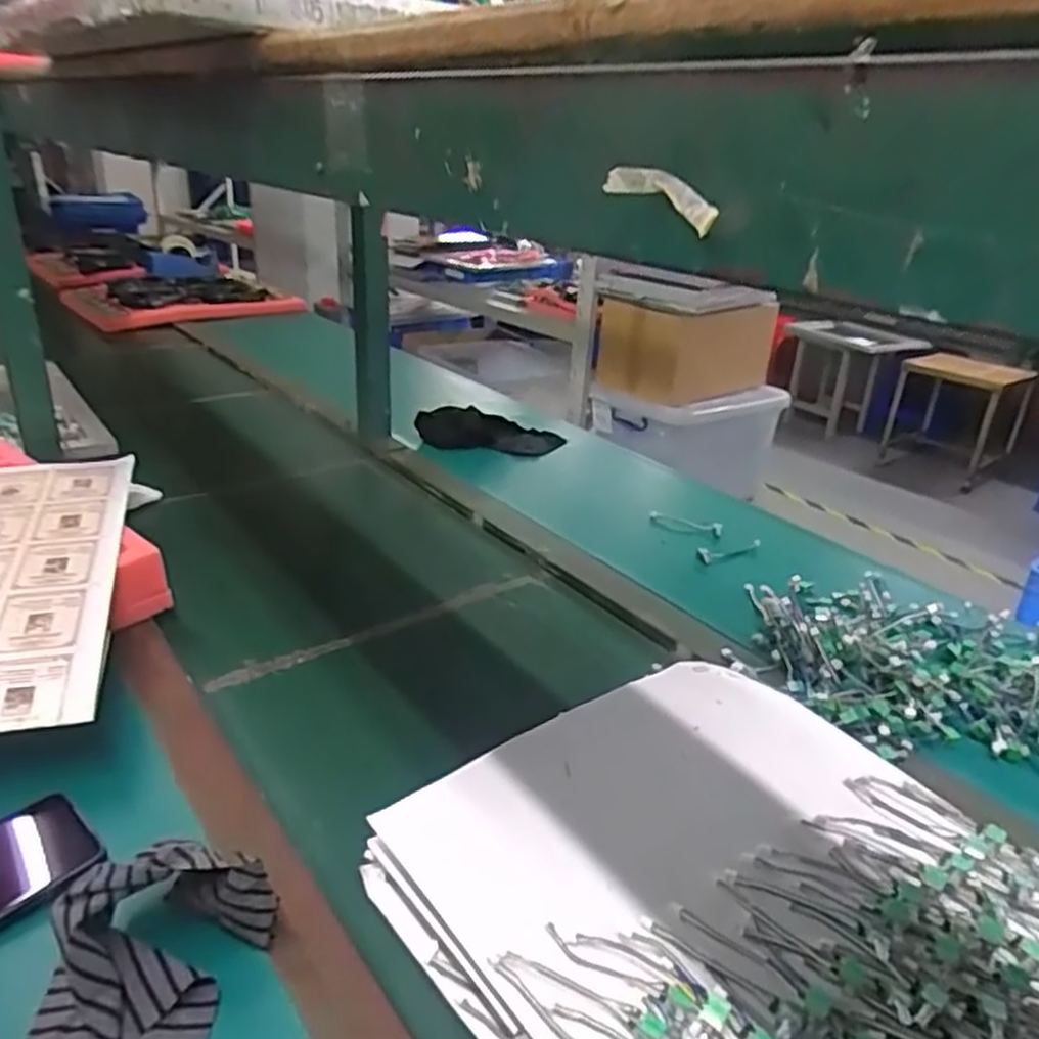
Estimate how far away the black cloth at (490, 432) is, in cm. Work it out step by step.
Edge pixels: (414, 425), (566, 440)
Physical size ≈ 24.5 cm
Size in the image = √((566 - 414)² + (440 - 425)²) = 153 px
Focal length ≈ 790 px
Distance = focal length × physical size / size in the image = 790 × 24.5 / 153 = 126.5 cm
